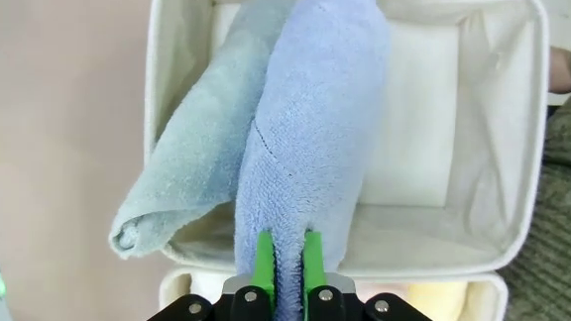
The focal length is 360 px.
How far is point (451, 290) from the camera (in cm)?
29.0
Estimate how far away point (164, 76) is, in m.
0.23
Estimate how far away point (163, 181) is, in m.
0.17
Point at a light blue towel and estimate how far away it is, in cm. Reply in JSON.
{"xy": [316, 120], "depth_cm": 15.7}
